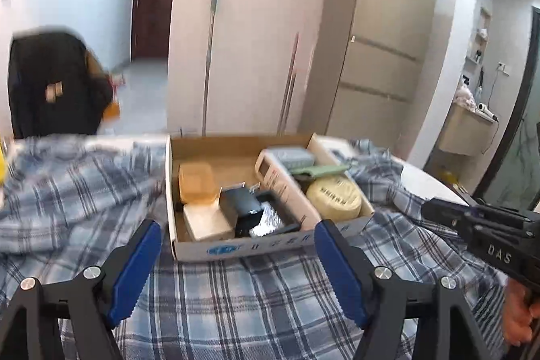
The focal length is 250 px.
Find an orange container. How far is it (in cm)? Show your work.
Position in the image: (196, 183)
Edges: (178, 183), (216, 183)
Apparent span = 216 - 178 = 38 px
True span ≈ 4.4 cm
Distance from the camera = focal length * true span / apparent span = 250 * 4.4 / 38 = 28.9 cm
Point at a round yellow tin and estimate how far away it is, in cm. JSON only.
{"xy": [335, 201], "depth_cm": 26.7}
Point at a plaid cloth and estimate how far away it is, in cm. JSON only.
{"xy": [223, 312], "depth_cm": 19.0}
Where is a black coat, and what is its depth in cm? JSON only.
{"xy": [54, 83], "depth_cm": 97.9}
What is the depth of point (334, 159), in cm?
35.4
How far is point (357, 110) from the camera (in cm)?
119.9
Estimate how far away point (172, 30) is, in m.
1.37
